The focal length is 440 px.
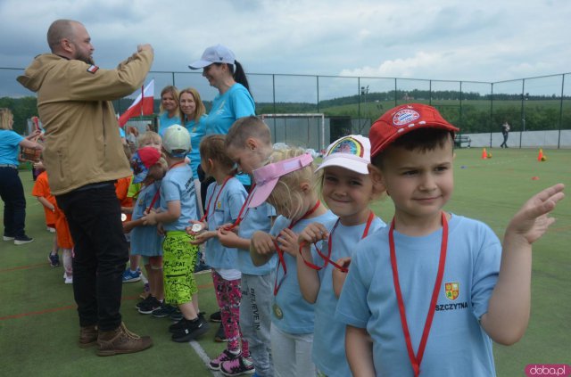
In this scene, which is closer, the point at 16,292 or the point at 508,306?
the point at 508,306

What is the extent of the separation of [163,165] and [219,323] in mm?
1491

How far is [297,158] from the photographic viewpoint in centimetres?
211

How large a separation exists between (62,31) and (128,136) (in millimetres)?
9713

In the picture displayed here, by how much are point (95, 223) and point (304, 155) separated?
6.11 ft

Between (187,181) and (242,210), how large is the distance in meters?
1.10

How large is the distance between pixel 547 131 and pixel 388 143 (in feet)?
119

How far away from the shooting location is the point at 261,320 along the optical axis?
2730mm

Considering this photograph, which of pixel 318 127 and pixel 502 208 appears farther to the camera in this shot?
pixel 318 127

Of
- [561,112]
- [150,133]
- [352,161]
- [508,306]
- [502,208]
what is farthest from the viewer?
[561,112]

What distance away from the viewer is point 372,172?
1404 mm

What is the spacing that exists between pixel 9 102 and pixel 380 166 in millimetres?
23243

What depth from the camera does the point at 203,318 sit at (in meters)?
3.79

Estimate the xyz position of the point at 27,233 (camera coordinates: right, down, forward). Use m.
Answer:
(-4.69, 0.81, 8.07)

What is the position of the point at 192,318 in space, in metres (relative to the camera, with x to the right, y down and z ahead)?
(-0.76, 1.06, 3.61)

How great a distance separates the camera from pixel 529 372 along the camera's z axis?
2.93 metres

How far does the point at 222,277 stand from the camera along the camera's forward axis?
10.5ft

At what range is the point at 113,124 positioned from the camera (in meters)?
3.43

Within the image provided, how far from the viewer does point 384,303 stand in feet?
4.32

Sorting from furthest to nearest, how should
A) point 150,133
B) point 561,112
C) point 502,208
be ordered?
point 561,112 → point 502,208 → point 150,133

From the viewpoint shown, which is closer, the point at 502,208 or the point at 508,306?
the point at 508,306

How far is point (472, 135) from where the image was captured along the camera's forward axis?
35.3 metres

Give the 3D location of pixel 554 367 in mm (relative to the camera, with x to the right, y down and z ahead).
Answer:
(1771, 1181, 2926)
